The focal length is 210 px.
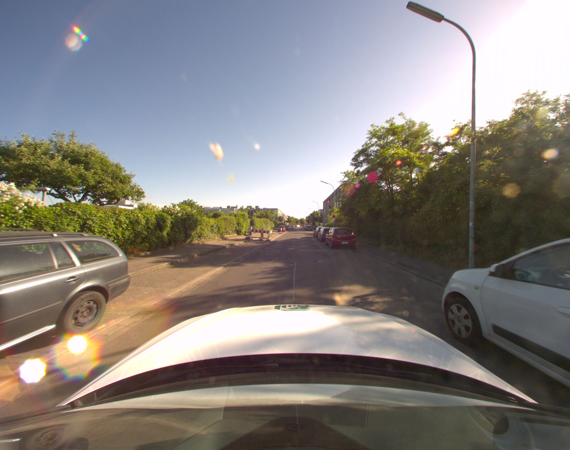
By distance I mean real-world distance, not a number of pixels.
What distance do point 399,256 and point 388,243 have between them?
4.02m

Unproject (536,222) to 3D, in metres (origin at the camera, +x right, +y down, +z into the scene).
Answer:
(6.41, -0.02, 5.53)

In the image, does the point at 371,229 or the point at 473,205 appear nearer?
the point at 473,205

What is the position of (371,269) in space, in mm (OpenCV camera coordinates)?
(3049, 1662, 7841)

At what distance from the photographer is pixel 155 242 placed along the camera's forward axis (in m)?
10.0

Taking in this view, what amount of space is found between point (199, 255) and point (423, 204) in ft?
42.2

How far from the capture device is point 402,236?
40.0ft

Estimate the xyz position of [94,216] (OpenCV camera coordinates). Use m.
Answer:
(-6.19, -0.22, 6.78)

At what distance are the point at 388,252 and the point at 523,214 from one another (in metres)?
6.62

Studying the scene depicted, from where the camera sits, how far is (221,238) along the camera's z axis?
18.8 m

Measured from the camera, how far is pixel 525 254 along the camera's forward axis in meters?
2.27

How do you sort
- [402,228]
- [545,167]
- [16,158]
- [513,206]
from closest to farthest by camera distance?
[545,167], [513,206], [16,158], [402,228]

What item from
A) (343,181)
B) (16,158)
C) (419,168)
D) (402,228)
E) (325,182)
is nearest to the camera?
(16,158)

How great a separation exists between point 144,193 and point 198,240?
5.00 m

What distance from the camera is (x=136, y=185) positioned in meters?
11.3

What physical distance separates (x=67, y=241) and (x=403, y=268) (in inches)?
364

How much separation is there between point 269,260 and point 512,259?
806cm

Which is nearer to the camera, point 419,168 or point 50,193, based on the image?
point 50,193

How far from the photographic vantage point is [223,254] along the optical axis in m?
11.6

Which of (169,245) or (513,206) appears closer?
(513,206)

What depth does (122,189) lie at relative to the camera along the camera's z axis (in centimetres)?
998

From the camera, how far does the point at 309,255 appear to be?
10.9 meters

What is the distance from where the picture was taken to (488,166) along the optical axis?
6722mm
